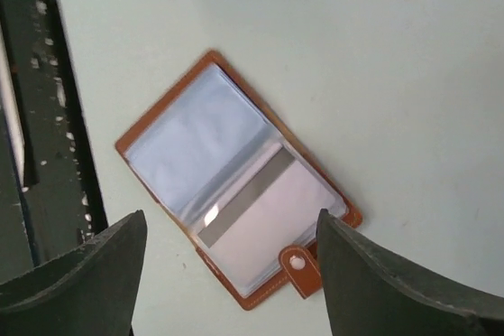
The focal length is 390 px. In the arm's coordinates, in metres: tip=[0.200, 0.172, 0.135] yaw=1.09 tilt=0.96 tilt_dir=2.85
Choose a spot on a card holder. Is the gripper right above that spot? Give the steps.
Card holder: pixel (224, 167)
Spot straight below the gripper: (274, 209)
Offset right in the image ≈ -0.035 m
Offset up in the image ≈ 0.028 m
Image right, in the arm's axes = (cos(yaw), sin(yaw)) = (cos(1.09), sin(1.09)) = (0.462, 0.887)
Image up, in the arm's axes = (-sin(yaw), cos(yaw)) = (-0.887, 0.462)
Move = offset right × image right + offset up × image up = -0.035 × (0.462, 0.887) + 0.028 × (-0.887, 0.462) = (-0.041, -0.018) m
Target = tip + move = (0.200, 0.172) + (-0.041, -0.018) = (0.159, 0.154) m
Distance to move = √((-0.041)² + (-0.018)²) = 0.045 m
Lined up (within 0.02 m)? 0.045 ≥ 0.02, so no
